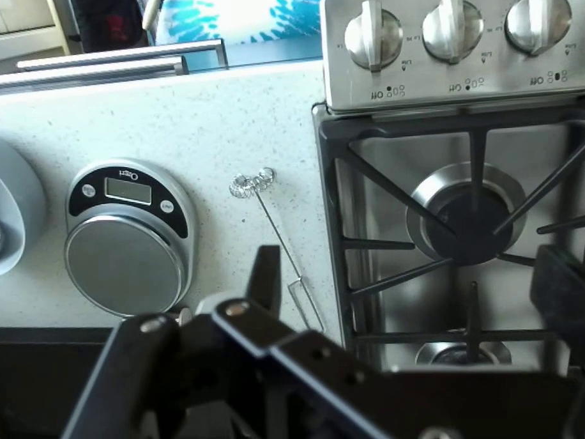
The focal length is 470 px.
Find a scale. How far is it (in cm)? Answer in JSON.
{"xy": [129, 249], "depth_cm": 53.2}
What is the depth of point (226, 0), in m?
0.966
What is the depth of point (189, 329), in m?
0.114
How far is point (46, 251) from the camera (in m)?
0.587
